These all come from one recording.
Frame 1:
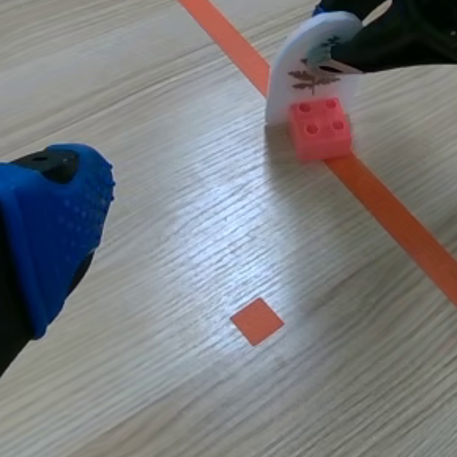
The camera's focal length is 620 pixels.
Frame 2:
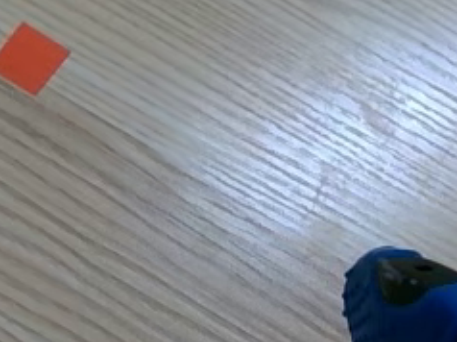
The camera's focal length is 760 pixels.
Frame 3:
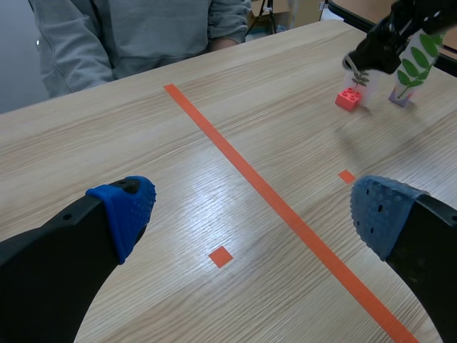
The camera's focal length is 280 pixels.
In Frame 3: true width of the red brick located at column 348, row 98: 3.9 cm
